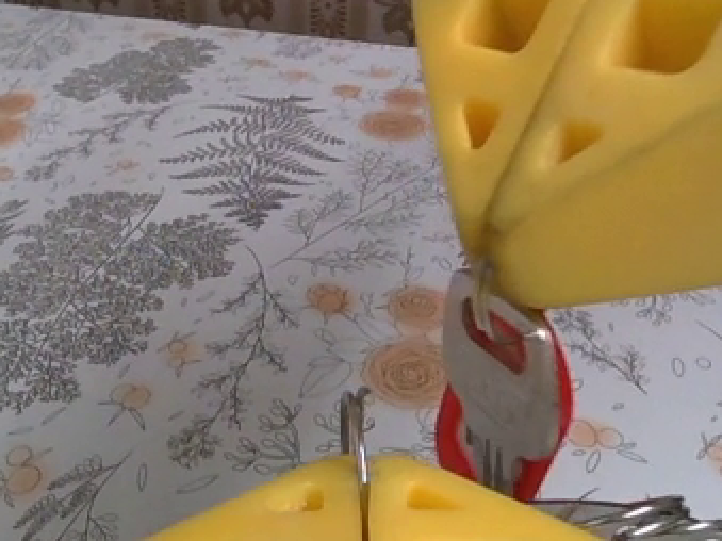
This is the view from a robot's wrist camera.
* **less depth (the spot at pixel (403, 75) vs the spot at pixel (64, 429)):** the spot at pixel (64, 429)
* **distance between the spot at pixel (710, 354) and the spot at pixel (64, 429):** 9.8 inches
* **true distance the spot at pixel (122, 201) to the spot at pixel (222, 407):** 6.3 inches
* **the spot at pixel (122, 201) range from camera:** 16.6 inches
* **the spot at pixel (322, 201) depth:** 16.8 inches
